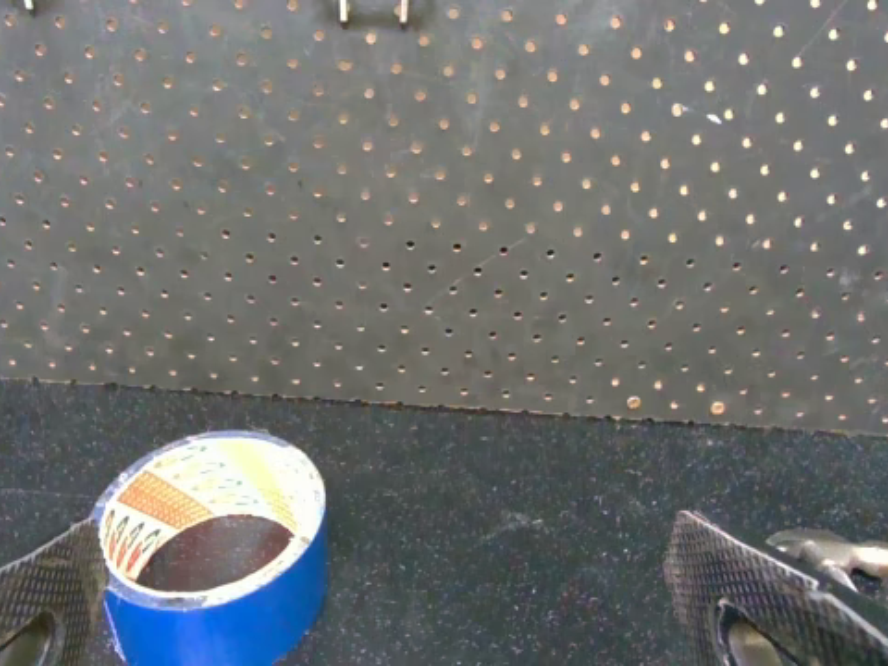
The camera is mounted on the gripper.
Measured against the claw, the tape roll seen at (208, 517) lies left.
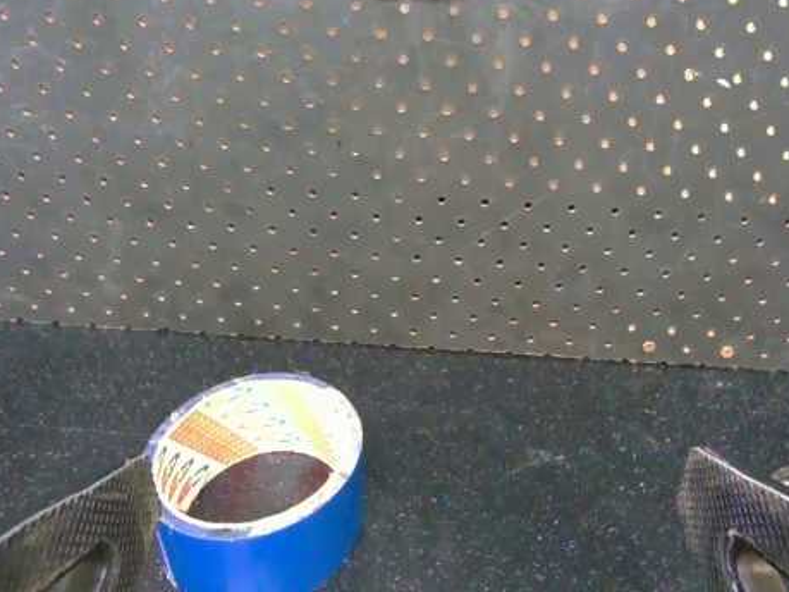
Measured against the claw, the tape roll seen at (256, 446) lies left.
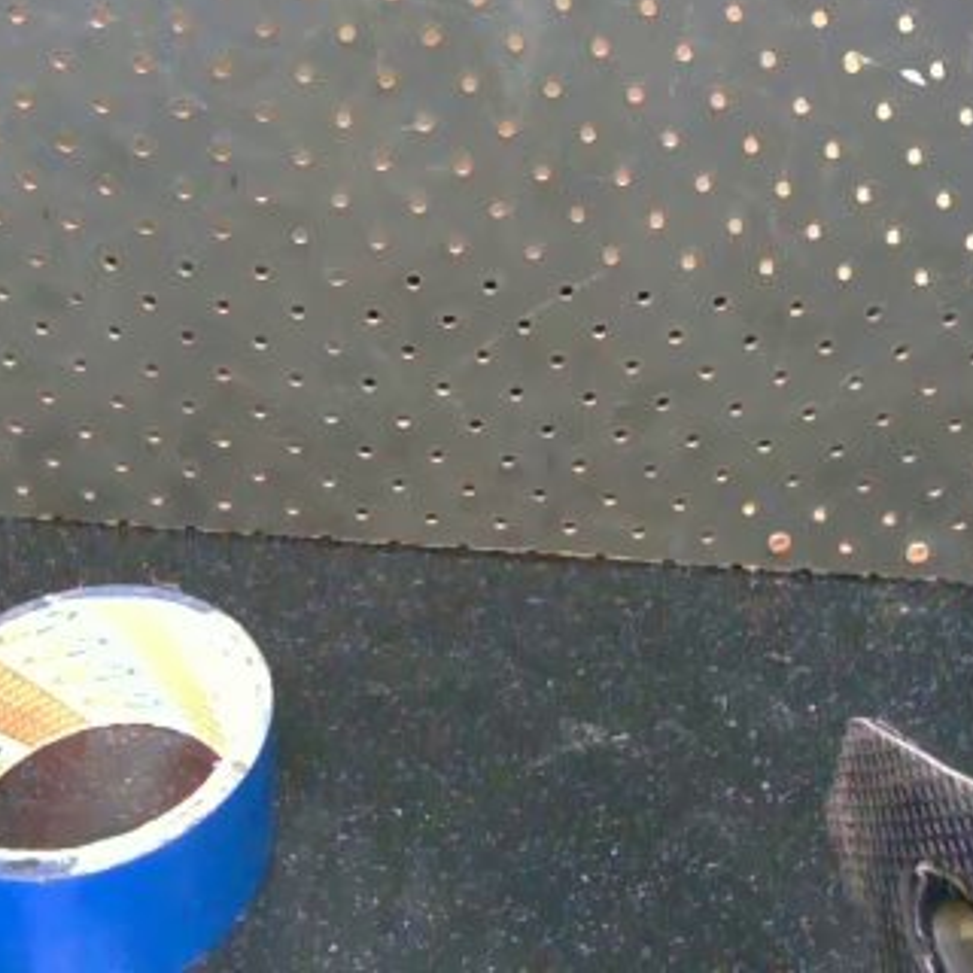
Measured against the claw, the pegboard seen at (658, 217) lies right.
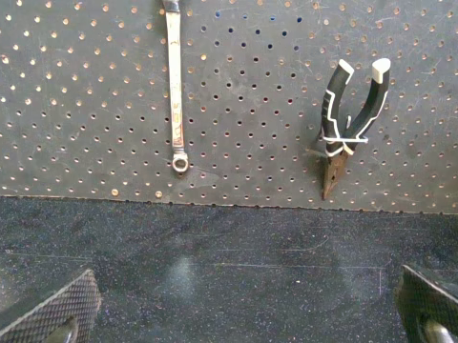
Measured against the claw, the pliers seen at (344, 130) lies right.
